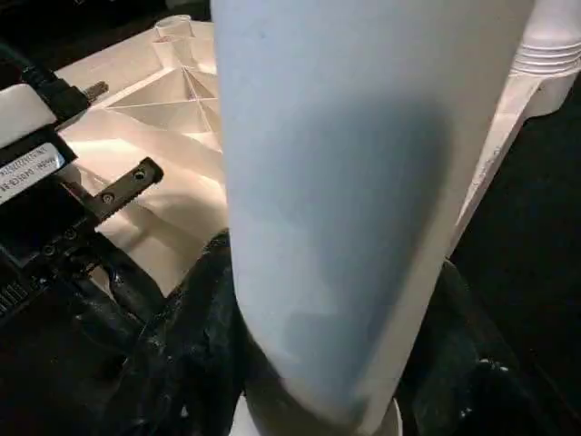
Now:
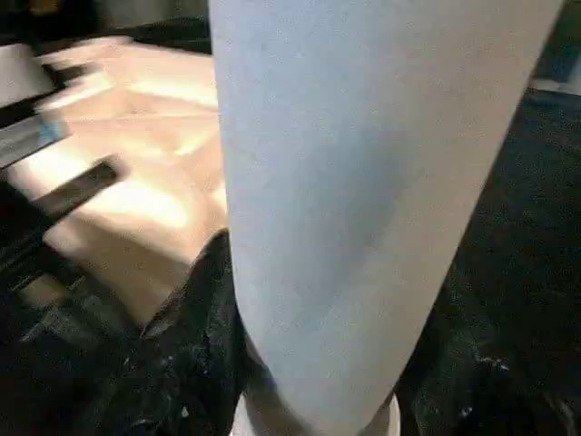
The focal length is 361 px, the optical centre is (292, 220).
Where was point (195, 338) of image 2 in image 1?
on the gripper
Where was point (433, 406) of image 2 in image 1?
on the gripper
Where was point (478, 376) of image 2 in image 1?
on the gripper
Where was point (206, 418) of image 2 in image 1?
on the gripper
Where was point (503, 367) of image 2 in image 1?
on the gripper
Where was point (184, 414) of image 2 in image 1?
on the gripper
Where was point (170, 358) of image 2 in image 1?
on the gripper
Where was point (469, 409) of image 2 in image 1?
on the gripper
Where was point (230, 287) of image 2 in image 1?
on the gripper
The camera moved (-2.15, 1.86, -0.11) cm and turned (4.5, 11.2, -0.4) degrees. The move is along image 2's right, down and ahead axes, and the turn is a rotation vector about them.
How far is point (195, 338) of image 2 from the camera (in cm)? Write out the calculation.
In image 1: it moves with the camera, so can't triangulate
Depth by eye ≈ 6.1 cm
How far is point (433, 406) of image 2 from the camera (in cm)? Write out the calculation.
In image 1: it moves with the camera, so can't triangulate
Depth by eye ≈ 7.0 cm
